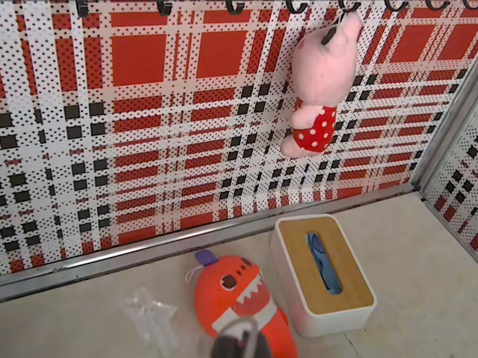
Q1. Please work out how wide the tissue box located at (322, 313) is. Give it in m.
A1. Probably around 0.137 m.

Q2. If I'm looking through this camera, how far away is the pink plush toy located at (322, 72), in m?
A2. Roughly 0.517 m from the viewpoint.

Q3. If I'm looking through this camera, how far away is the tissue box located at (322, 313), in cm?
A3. Close to 59.3 cm.

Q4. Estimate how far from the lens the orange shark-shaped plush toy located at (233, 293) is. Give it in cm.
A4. I'd say 55.6 cm.

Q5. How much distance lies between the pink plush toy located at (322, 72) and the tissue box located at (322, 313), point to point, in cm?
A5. Approximately 33.8 cm.

